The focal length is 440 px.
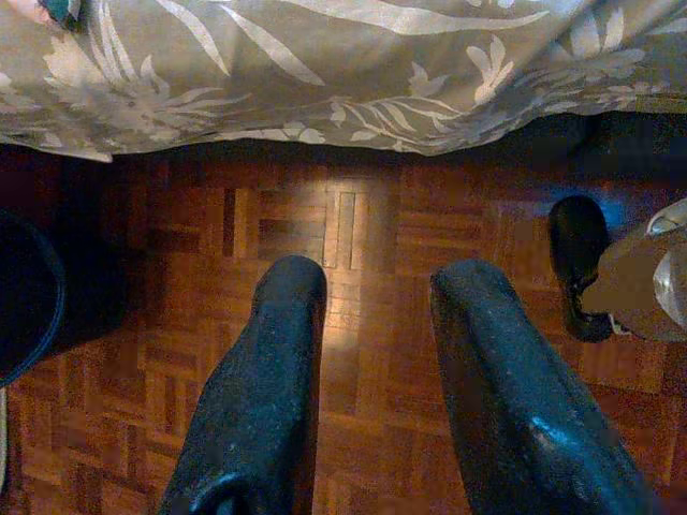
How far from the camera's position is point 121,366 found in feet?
2.923

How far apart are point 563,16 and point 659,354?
22.50 inches

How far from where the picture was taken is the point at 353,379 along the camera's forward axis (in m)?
0.736

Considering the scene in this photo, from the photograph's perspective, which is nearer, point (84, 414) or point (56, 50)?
point (56, 50)

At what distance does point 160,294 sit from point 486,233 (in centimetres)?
62.3

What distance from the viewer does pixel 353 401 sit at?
0.739 metres

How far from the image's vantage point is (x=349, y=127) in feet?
1.295

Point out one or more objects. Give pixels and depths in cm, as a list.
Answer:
- wooden floor [345,214]: 72.2 cm

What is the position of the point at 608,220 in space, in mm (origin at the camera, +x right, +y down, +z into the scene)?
(376, -49, 608)

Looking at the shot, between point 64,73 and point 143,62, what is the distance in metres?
0.083

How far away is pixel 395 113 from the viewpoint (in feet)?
1.094

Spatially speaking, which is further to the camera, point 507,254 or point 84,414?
point 84,414

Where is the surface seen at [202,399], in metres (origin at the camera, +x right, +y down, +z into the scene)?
(-0.021, 0.022, 0.064)

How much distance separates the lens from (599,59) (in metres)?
0.249

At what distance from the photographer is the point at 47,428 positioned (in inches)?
37.95

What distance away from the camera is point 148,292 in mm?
862

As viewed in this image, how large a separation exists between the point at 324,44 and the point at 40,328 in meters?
0.636

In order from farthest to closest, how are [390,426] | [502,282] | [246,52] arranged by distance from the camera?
[390,426]
[246,52]
[502,282]
